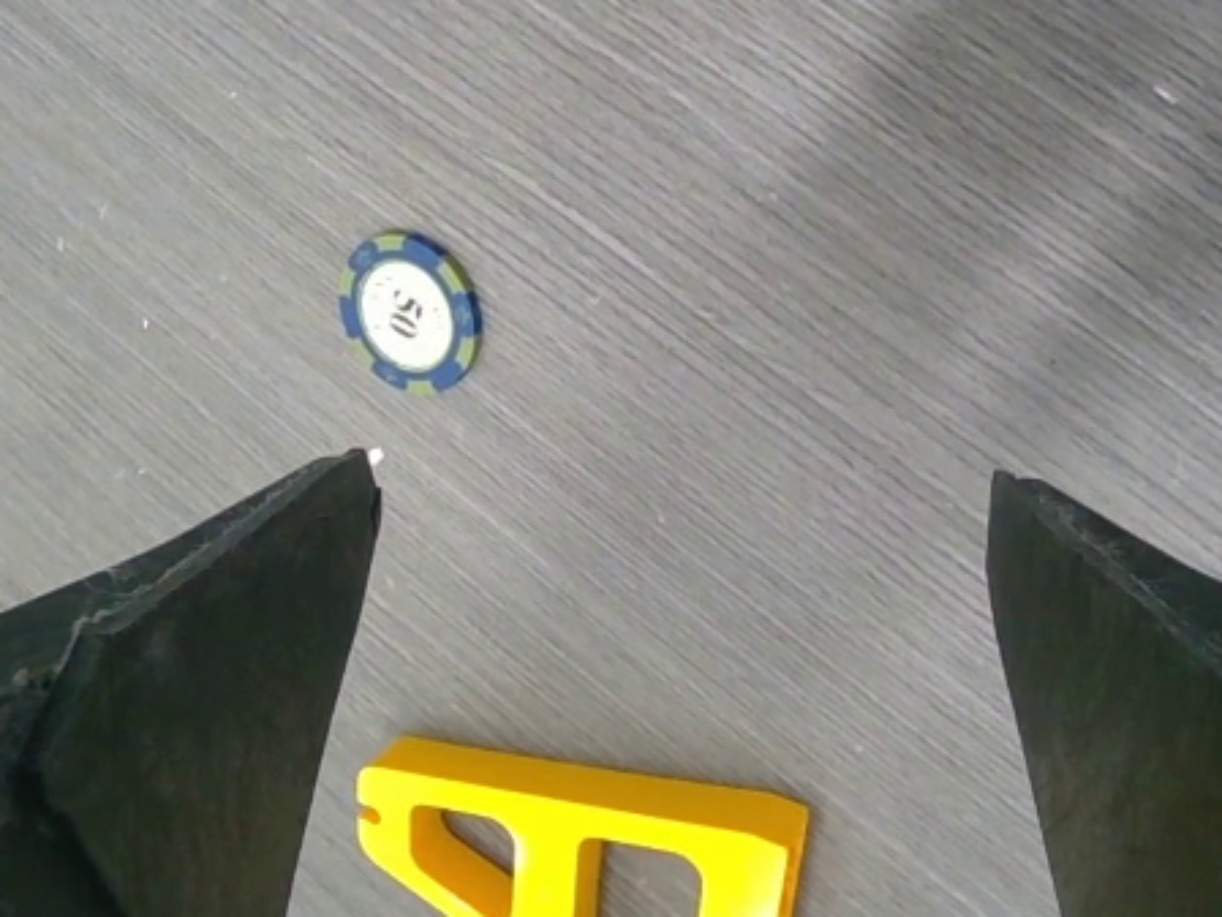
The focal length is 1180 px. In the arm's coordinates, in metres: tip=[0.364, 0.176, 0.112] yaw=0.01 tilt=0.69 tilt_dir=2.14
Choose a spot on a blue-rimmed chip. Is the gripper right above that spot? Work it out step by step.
Blue-rimmed chip: pixel (406, 295)
Going straight down, the gripper lands at: (882, 308)
Gap right in the image: about -0.116 m
Gap up in the image: about -0.010 m
Image right, in the arm's axes = (cos(yaw), sin(yaw)) = (cos(0.01), sin(0.01)) = (1.000, 0.010)
Image up, in the arm's axes = (-sin(yaw), cos(yaw)) = (-0.010, 1.000)
Move = gap right * image right + gap up * image up = -0.116 * (1.000, 0.010) + (-0.010) * (-0.010, 1.000) = (-0.116, -0.011) m
New position = tip + move = (0.364, 0.176) + (-0.116, -0.011) = (0.248, 0.165) m
Distance to move = sqrt((-0.116)^2 + (-0.011)^2) = 0.117 m
Lined up (within 0.02 m)? 0.117 >= 0.02, so no
